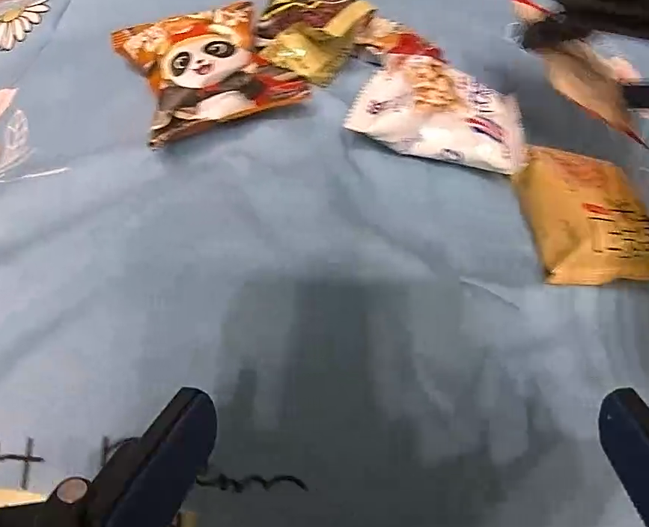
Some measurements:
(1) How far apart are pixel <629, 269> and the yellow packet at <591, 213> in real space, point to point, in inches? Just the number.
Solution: 1.4
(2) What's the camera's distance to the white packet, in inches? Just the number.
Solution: 7.9
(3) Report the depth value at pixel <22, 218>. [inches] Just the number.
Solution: 6.4
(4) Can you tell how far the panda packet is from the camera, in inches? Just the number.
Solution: 7.1
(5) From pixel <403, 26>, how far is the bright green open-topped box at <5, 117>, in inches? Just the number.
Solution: not in frame
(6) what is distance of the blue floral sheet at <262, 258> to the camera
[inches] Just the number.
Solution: 6.8
